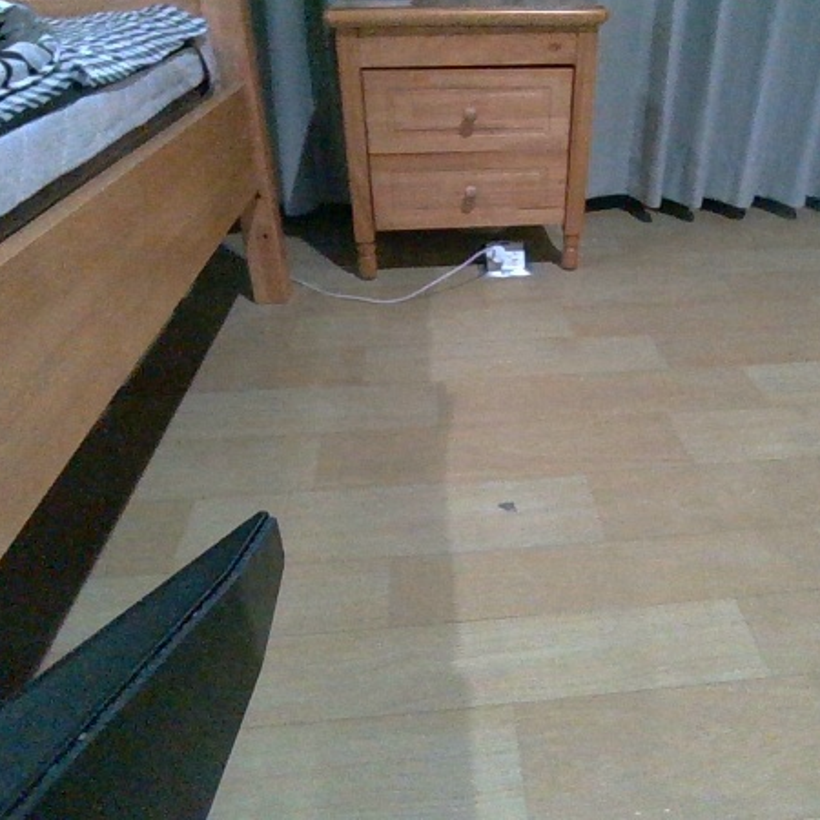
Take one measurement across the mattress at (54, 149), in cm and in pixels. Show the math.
Real span ≈ 5.5 cm
Endpoints: (34, 118), (69, 172)
Apparent span = √((69 − 34)² + (172 − 118)²) = 64 px
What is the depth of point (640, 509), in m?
0.888
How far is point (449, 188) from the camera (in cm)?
136.4
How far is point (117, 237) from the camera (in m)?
0.739
